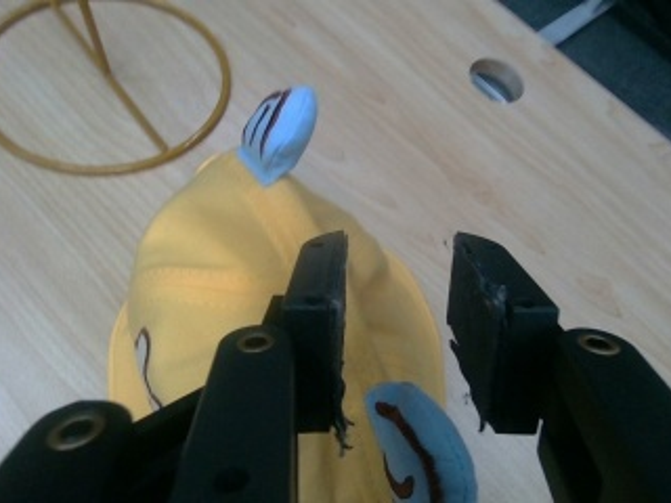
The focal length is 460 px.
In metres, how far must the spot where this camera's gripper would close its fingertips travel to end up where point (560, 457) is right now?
0.06

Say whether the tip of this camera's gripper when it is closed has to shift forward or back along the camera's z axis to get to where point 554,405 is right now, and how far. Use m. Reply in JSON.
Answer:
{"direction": "back", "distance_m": 0.041}

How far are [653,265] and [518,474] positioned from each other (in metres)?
0.19

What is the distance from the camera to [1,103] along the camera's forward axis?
0.29m

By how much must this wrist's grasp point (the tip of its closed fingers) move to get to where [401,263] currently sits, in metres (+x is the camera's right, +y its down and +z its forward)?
(0.030, 0.001, 0.182)

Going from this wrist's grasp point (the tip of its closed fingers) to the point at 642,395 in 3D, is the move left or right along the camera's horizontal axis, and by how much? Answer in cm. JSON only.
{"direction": "right", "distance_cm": 2.6}

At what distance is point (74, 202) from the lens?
0.902 ft

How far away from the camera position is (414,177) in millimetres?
326

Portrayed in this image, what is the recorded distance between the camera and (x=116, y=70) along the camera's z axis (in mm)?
319

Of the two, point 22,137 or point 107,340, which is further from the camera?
point 22,137

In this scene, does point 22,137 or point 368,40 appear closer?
point 22,137

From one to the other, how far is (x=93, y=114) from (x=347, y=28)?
0.21 meters

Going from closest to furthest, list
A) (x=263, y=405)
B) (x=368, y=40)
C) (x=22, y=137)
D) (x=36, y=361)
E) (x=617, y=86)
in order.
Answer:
1. (x=263, y=405)
2. (x=36, y=361)
3. (x=22, y=137)
4. (x=368, y=40)
5. (x=617, y=86)

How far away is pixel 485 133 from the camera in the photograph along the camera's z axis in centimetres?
35.6

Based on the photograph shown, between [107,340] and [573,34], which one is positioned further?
[573,34]

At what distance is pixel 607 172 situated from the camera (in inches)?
14.22

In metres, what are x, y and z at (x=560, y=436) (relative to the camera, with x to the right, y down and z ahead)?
(0.034, 0.028, 0.068)

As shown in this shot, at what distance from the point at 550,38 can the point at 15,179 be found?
1.47 meters

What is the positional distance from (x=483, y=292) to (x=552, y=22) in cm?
161.5

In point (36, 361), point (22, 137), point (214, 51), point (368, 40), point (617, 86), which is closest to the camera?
point (36, 361)

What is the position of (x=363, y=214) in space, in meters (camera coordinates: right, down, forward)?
(0.019, -0.025, 0.306)

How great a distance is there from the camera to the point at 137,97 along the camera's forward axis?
0.31 metres

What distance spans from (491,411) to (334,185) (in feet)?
0.80

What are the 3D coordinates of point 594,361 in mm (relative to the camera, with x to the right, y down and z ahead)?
(37, 16, 64)

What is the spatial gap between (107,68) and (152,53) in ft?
0.11

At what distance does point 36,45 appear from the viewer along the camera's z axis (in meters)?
0.32

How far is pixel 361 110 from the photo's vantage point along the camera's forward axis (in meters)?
0.34
